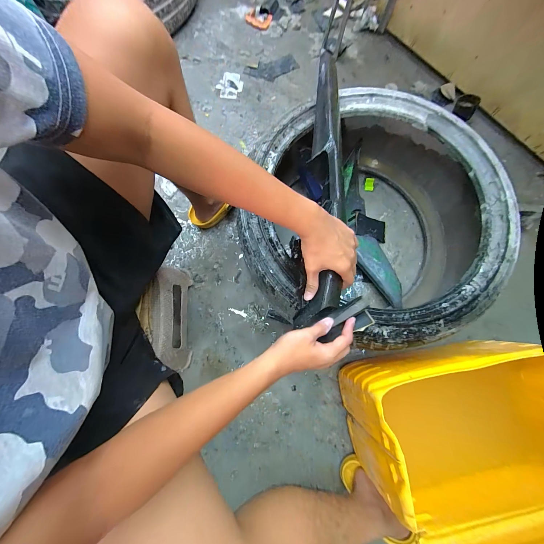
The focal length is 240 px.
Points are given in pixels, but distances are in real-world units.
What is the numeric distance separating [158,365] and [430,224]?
2.573ft

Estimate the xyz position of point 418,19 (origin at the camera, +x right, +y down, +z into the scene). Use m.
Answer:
(0.490, -0.844, 0.787)

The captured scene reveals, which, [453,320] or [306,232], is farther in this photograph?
[453,320]

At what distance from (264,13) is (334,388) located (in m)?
1.29

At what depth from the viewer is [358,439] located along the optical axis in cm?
51.1

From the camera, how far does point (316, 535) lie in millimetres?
374

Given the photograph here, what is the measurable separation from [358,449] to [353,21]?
1395 millimetres

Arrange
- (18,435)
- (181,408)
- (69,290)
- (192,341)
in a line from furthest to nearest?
(192,341) → (181,408) → (69,290) → (18,435)

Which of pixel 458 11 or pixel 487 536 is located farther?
pixel 458 11

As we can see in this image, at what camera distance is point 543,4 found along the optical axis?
1.994ft

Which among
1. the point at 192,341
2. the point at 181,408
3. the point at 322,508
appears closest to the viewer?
the point at 181,408

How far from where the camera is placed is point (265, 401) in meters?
0.60

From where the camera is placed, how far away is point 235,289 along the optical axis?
0.67 meters

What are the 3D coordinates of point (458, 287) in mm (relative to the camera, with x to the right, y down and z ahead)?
(361, 30, 456)

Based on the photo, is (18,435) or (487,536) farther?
(487,536)

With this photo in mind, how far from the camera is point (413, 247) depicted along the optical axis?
0.70 meters

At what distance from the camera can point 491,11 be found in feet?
2.24

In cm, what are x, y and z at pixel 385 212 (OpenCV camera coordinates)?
(35.1, -18.4, 73.3)

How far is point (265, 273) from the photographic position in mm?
454

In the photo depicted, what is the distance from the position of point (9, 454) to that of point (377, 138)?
87.7cm

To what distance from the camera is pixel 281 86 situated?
82.2 cm

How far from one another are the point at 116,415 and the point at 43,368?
12.7 cm

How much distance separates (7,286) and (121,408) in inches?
8.23
